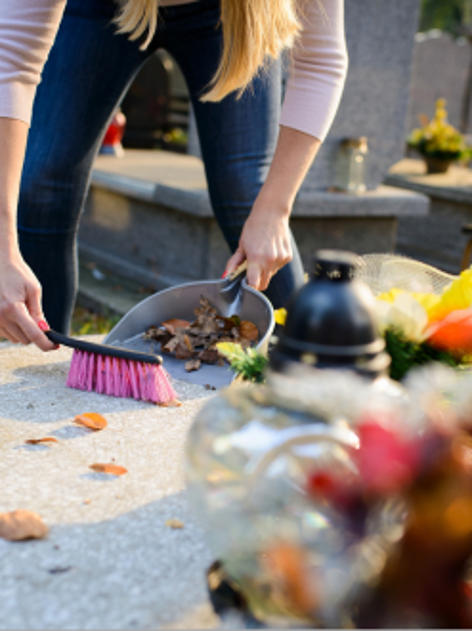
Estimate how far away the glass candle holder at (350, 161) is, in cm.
436.7
